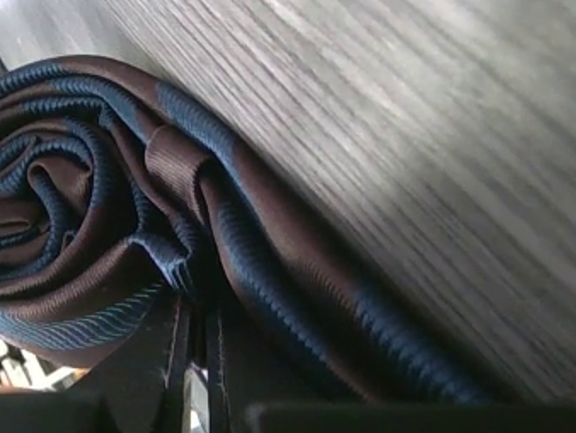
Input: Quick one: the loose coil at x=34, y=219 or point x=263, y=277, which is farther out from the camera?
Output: The loose coil at x=34, y=219
